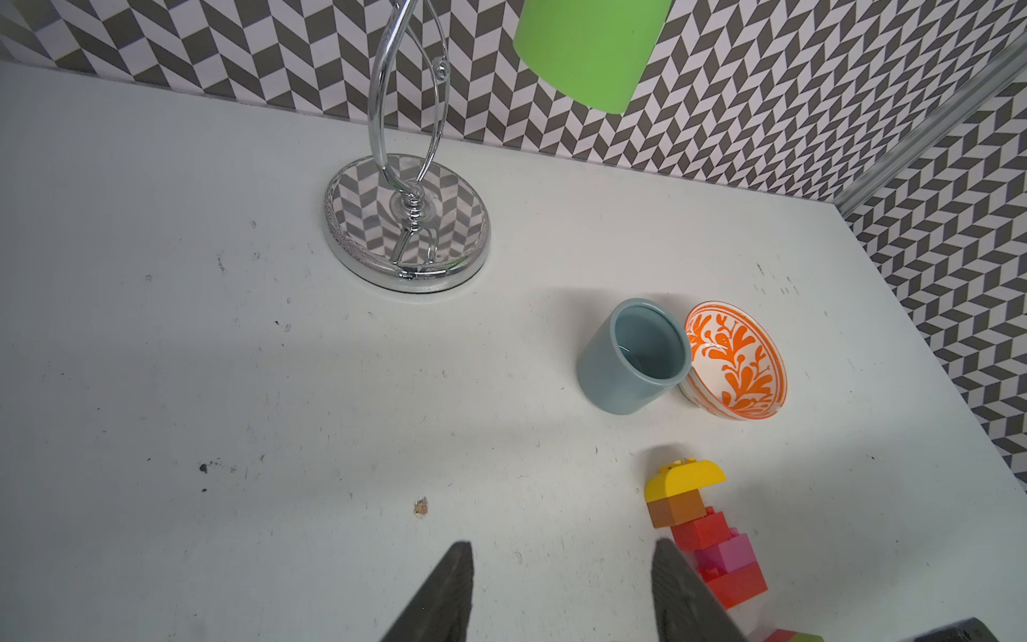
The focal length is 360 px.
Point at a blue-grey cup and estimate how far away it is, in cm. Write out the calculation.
Location: (615, 371)
Edge pixels: (598, 406), (672, 314)
Size in the image = sqrt((672 - 598)^2 + (406 - 314)^2) = 118 px
Physical size: about 9.8 cm
Distance from the camera = focal length * physical size / size in the image = 360 * 9.8 / 118 = 29.9 cm
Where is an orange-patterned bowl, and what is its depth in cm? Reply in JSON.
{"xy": [736, 382], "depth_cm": 37.7}
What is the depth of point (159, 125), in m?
0.31
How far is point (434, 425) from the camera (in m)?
0.28
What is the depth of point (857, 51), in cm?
47.8
